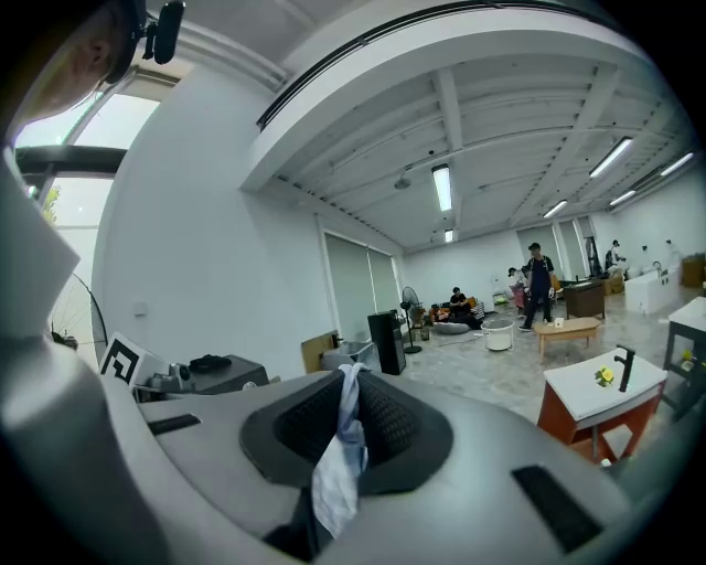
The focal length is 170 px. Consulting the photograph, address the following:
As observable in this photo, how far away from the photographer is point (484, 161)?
66.59 inches

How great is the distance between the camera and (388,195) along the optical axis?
2507 millimetres

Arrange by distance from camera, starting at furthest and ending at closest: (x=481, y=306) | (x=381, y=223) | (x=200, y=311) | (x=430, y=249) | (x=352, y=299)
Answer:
(x=430, y=249) → (x=481, y=306) → (x=381, y=223) → (x=352, y=299) → (x=200, y=311)

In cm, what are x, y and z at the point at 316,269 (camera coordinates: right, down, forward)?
(-46.9, -23.0, 215.8)

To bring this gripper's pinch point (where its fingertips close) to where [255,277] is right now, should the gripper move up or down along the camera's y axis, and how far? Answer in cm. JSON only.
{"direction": "up", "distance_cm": 14.5}

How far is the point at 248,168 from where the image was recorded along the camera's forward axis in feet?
4.106

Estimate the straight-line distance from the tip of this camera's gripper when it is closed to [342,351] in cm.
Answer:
205.2

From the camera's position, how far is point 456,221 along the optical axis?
342.9 cm

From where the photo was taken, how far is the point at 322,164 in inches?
65.40

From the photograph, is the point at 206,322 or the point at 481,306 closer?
the point at 206,322

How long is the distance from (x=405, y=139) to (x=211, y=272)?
7.401 feet

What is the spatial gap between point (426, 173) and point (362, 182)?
3.072 feet

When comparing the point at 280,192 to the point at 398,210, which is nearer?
the point at 280,192

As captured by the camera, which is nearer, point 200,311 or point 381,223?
point 200,311

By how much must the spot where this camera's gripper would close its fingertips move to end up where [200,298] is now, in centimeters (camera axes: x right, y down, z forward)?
(-113.3, 3.0, 89.8)

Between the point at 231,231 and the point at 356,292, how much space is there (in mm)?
2358

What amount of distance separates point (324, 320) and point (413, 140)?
237.5 centimetres

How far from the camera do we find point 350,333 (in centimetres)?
278.5

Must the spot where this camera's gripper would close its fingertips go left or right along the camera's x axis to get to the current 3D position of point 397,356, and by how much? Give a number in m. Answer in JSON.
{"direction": "right", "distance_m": 0.743}

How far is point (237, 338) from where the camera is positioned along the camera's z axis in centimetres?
119.8

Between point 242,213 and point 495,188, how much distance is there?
13.498 ft

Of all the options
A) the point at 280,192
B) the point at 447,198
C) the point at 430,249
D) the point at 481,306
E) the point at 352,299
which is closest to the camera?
the point at 280,192

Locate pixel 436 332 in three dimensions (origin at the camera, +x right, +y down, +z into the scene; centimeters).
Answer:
(239.1, 128.4, 436.4)

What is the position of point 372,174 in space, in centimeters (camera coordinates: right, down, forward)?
(27.0, -148.5, 195.7)

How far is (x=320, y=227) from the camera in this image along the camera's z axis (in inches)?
93.34

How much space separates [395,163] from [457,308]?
4247 mm

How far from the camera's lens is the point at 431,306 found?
208.85 inches
